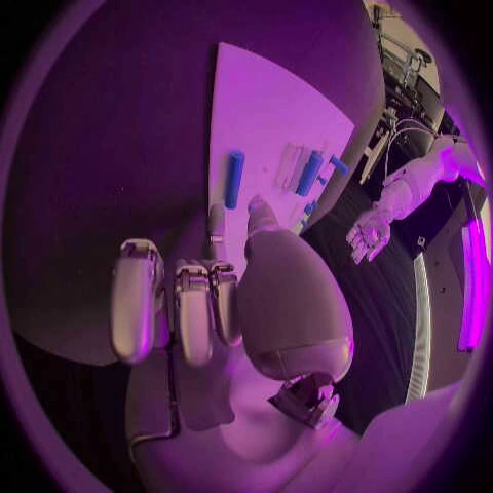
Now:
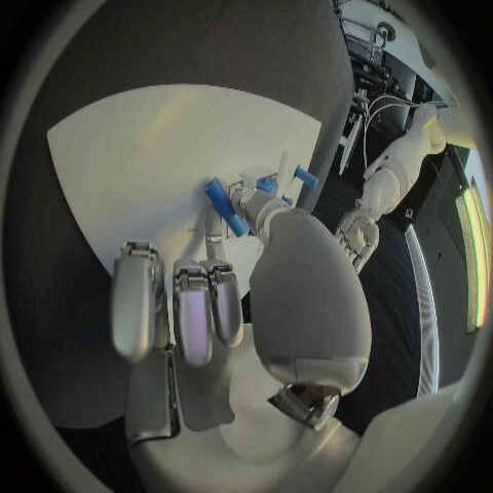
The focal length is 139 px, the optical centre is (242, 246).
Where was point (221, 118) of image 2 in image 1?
[301, 98]
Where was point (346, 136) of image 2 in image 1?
[372, 147]
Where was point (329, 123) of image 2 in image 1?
[359, 128]
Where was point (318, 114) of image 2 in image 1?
[352, 116]
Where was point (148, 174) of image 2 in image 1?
[260, 109]
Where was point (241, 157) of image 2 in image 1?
[304, 129]
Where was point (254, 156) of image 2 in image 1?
[310, 132]
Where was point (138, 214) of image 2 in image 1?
[245, 131]
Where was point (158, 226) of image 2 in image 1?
[251, 149]
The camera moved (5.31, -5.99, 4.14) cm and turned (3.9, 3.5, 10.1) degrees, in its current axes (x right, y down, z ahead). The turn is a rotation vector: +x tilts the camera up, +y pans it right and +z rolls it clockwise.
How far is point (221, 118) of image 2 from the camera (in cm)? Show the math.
In image 1: (301, 98)
Lens distortion: too large to triangulate
Depth ≈ 9.1 cm
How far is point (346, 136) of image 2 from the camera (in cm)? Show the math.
In image 1: (372, 147)
Lens distortion: too large to triangulate
Depth ≈ 106.0 cm
